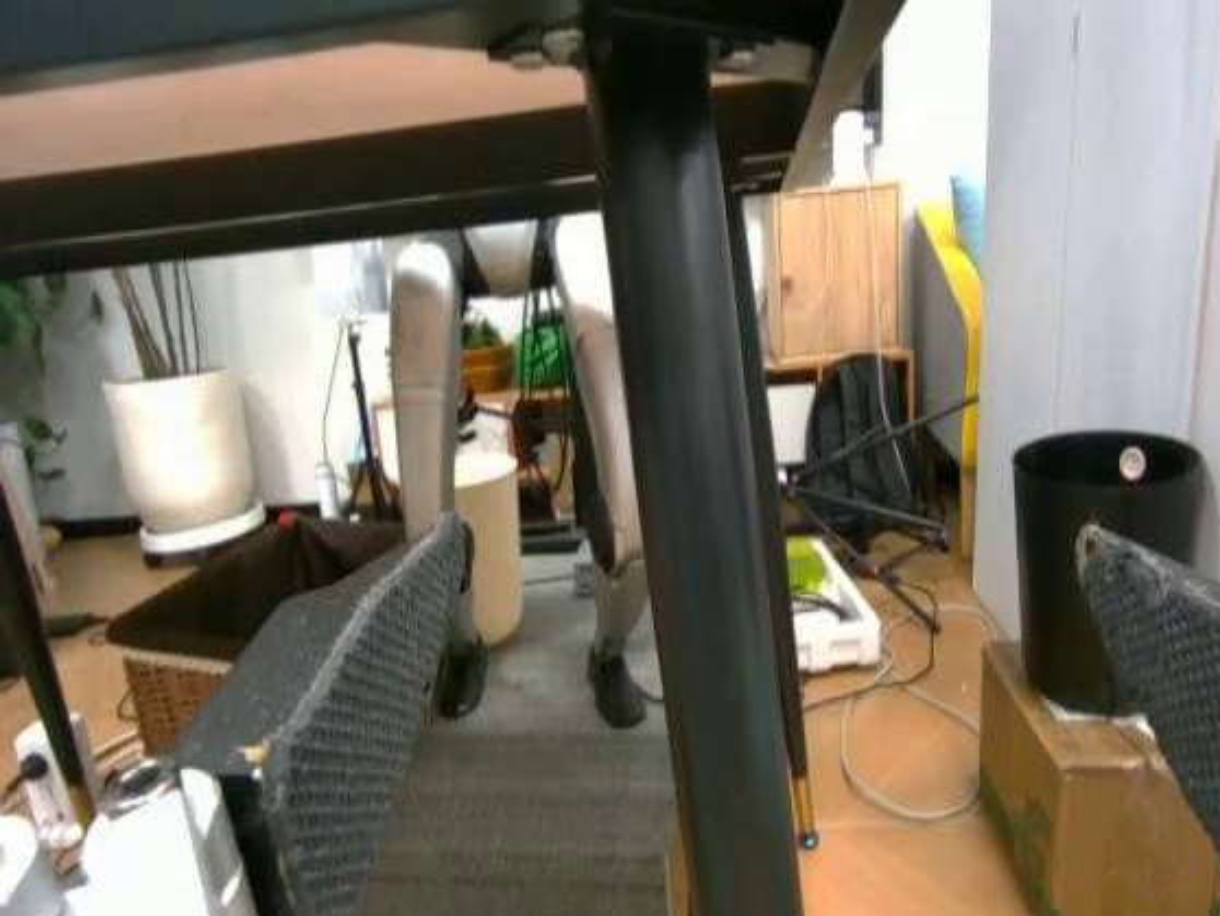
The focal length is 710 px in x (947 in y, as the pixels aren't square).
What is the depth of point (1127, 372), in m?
1.05
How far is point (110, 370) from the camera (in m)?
2.70
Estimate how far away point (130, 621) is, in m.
1.03
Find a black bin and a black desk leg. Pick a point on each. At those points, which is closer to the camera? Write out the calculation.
Black bin: pixel (1140, 492), depth ≈ 82.7 cm
Black desk leg: pixel (648, 75), depth ≈ 24.9 cm
Comparison: 24.9 < 82.7
Answer: black desk leg
